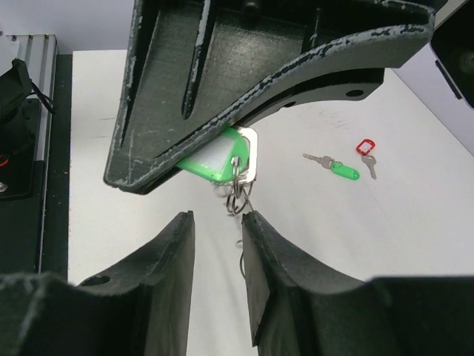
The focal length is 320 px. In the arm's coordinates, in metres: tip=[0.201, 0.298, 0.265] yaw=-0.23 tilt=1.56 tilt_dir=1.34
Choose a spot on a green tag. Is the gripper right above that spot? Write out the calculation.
Green tag: pixel (208, 163)
Going straight down, the gripper lands at: (192, 343)
Error right in the image ≈ -0.007 m, after correcting for the viewing angle (in raw pixels, the point is right of the landing spot)
Error up in the image ≈ 0.005 m
Image right, in the arm's axes = (cos(yaw), sin(yaw)) = (cos(-0.23), sin(-0.23)) = (0.974, -0.228)
Image up, in the arm's axes = (-sin(yaw), cos(yaw)) = (0.228, 0.974)
Move = error right × image right + error up × image up = -0.007 × (0.974, -0.228) + 0.005 × (0.228, 0.974) = (-0.006, 0.006) m
Goal = tip + move = (0.201, 0.298) + (-0.006, 0.006) = (0.195, 0.304) m
Length of the move = √((-0.006)² + 0.006²) = 0.008 m
Lined up (within 0.02 m)? 0.008 < 0.02, so yes
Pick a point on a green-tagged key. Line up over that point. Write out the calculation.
Green-tagged key: pixel (344, 170)
Going straight down, the gripper lands at: (192, 343)
Error right in the image ≈ 0.231 m
Error up in the image ≈ 0.263 m
Image right, in the arm's axes = (cos(yaw), sin(yaw)) = (cos(-0.23), sin(-0.23)) = (0.974, -0.228)
Image up, in the arm's axes = (-sin(yaw), cos(yaw)) = (0.228, 0.974)
Move = error right × image right + error up × image up = 0.231 × (0.974, -0.228) + 0.263 × (0.228, 0.974) = (0.285, 0.203) m
Goal = tip + move = (0.201, 0.298) + (0.285, 0.203) = (0.486, 0.501) m
Length of the move = √(0.285² + 0.203²) = 0.350 m
Already lined up (within 0.02 m)? 0.350 ≥ 0.02, so no
